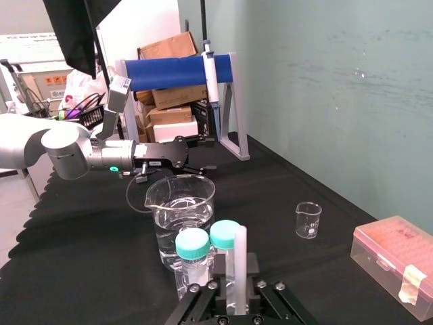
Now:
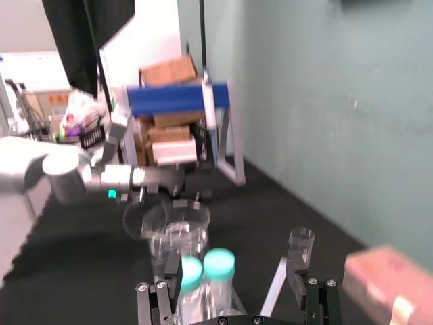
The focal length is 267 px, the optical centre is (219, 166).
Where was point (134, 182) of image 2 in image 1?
[136, 155]
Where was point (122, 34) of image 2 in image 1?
[118, 11]
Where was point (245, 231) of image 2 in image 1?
[250, 206]
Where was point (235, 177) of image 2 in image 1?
[238, 152]
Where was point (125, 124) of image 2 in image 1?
[124, 93]
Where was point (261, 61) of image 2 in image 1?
[264, 35]
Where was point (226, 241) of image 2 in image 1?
[232, 214]
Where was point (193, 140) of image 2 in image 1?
[194, 119]
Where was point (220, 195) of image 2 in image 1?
[224, 171]
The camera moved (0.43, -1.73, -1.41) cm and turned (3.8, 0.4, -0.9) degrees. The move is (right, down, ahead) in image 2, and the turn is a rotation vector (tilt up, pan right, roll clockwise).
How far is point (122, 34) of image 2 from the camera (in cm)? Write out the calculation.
Same point in image 1: (118, 11)
Lens distortion: small
Without the rotation = (118, 11) rotated by (-3.8, -0.4, 0.9) degrees = (122, 32)
Parallax in y = 32 - 34 = -2 px, too small to triangulate
Depth ≈ 237.1 cm
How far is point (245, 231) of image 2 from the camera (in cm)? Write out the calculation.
Same point in image 1: (250, 206)
Lens distortion: small
Without the rotation = (250, 206) rotated by (-3.8, -0.4, 0.9) degrees = (248, 225)
Parallax in y = 225 - 231 = -6 px, too small to triangulate
Depth ≈ 54.5 cm
